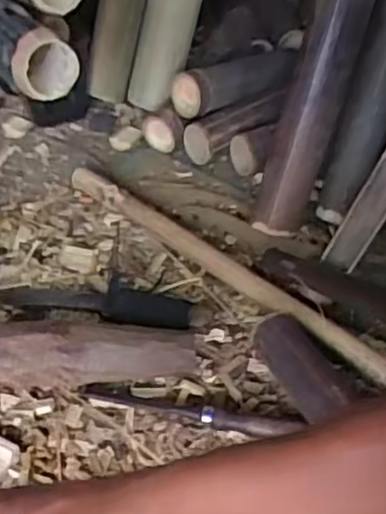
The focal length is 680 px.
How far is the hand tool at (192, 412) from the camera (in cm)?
70.8
